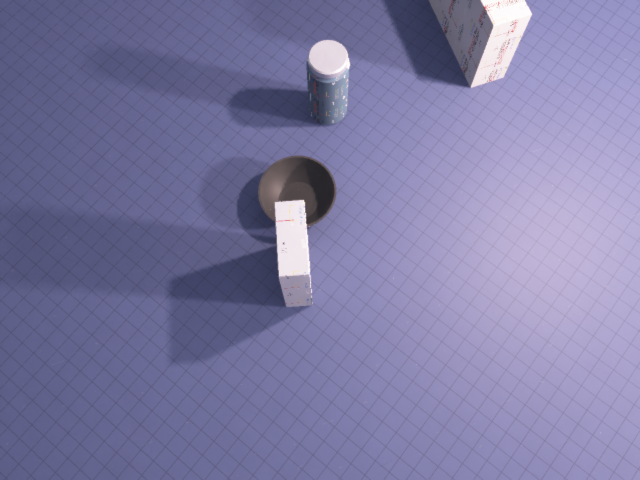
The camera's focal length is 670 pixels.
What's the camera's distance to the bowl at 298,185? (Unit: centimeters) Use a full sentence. The picture puts the bowl at 298,185 at a depth of 105.9 centimeters.
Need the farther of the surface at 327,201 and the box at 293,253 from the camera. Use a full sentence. Given the surface at 327,201 and the box at 293,253, the farther one from the lens is the surface at 327,201.
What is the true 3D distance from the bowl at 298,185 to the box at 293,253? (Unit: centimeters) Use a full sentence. The box at 293,253 lies at a distance from the bowl at 298,185 of about 23.4 centimeters.
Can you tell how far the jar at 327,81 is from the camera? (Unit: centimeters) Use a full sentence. Looking through the camera, the jar at 327,81 is about 97.1 centimeters away.
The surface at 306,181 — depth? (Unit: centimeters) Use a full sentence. The surface at 306,181 lies at roughly 105.8 centimeters from the camera.
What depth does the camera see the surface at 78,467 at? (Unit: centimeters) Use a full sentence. Relative to the camera, the surface at 78,467 sits at a depth of 93.2 centimeters.
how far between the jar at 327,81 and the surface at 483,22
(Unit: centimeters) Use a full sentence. The segment joining the jar at 327,81 and the surface at 483,22 has a length of 24.7 centimeters.
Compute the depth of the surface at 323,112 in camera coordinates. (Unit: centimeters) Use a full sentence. In camera coordinates, the surface at 323,112 has a depth of 105.5 centimeters.
